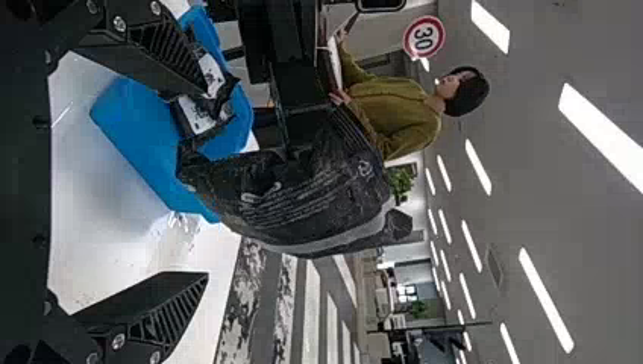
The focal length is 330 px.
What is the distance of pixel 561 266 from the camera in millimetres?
3521

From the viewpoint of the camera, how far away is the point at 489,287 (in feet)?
19.04

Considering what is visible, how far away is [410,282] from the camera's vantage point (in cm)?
786.1

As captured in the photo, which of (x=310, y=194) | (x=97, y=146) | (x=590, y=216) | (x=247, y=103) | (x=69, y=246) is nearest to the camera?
(x=310, y=194)

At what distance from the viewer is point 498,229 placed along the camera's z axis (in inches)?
202.88

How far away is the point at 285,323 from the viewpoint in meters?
2.89

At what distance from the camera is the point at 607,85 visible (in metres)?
2.54

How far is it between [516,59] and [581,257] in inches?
90.01

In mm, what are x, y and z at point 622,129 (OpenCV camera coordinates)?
(2045, -352, 2260)

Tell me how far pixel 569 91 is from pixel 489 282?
405.5 cm

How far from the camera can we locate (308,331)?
3437 mm

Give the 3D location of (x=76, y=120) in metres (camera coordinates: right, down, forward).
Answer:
(-0.283, -0.068, 0.369)

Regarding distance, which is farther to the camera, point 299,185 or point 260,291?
point 260,291

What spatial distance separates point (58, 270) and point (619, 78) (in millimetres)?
3331

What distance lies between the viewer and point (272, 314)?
2637mm

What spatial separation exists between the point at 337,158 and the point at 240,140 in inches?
20.21

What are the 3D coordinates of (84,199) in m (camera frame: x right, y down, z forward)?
(-0.269, 0.021, 0.362)

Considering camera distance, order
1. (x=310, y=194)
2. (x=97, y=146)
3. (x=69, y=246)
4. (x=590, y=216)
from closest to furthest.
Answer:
(x=310, y=194), (x=69, y=246), (x=97, y=146), (x=590, y=216)

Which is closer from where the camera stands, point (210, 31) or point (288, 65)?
point (288, 65)

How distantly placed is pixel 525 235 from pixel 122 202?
481.8 cm

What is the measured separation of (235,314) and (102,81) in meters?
1.97

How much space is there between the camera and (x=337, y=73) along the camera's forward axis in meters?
1.45

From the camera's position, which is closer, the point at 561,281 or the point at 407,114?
the point at 407,114
